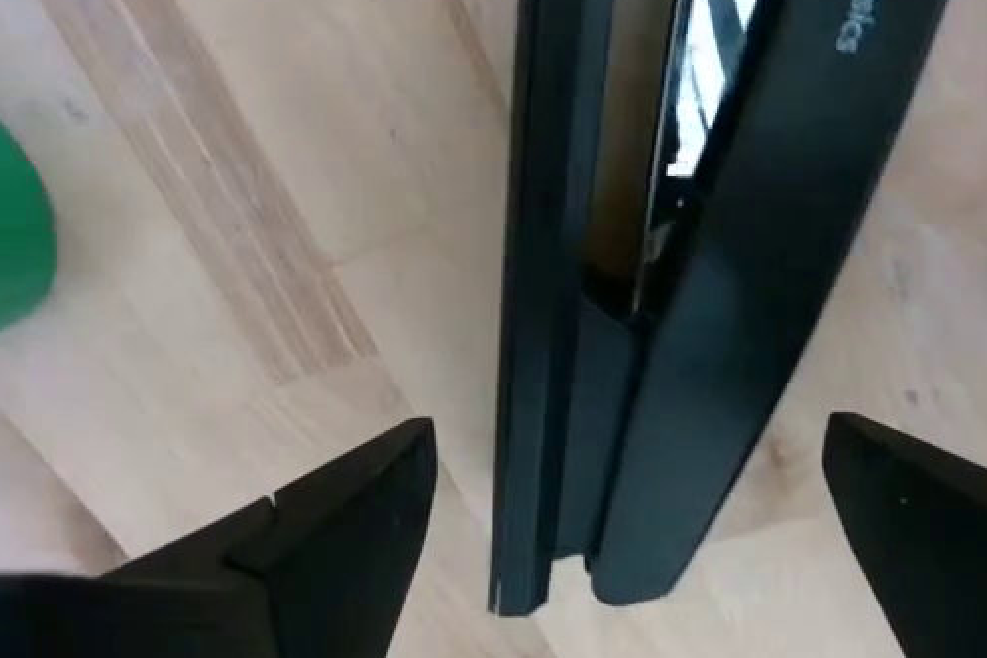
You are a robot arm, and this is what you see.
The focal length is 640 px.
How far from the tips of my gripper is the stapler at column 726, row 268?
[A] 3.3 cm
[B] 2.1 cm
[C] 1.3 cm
[A]

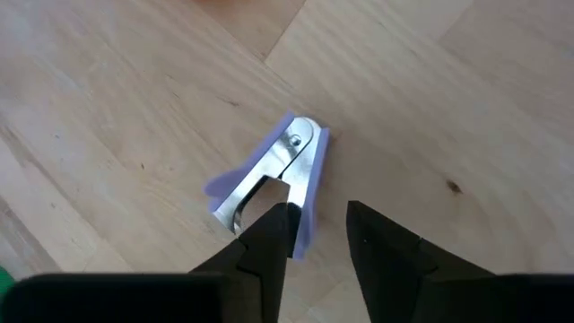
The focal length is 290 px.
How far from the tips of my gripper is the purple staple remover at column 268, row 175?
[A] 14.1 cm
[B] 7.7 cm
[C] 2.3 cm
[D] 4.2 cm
[C]

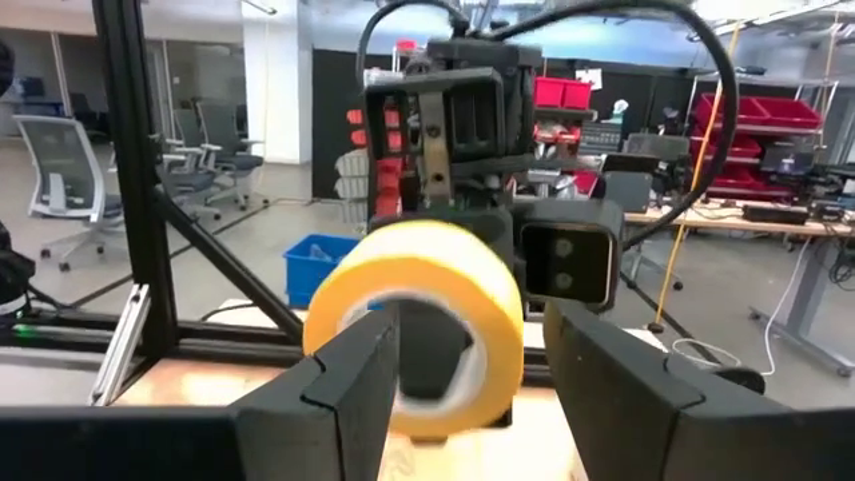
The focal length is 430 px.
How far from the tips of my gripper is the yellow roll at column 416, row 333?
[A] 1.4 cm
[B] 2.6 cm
[B]

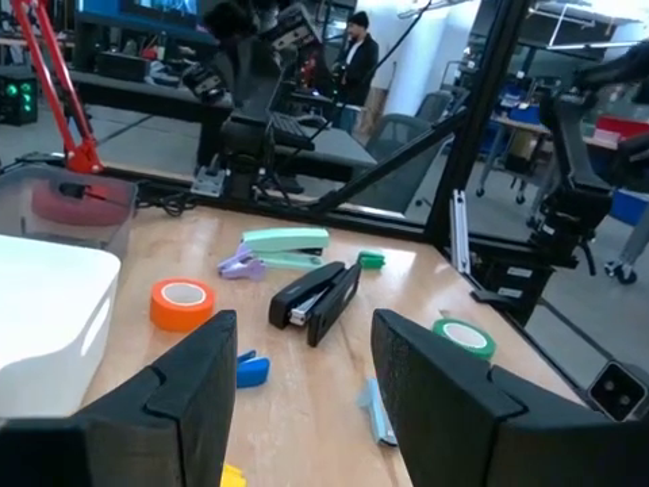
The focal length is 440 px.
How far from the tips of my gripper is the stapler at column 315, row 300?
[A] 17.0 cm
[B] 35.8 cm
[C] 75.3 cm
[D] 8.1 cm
[B]

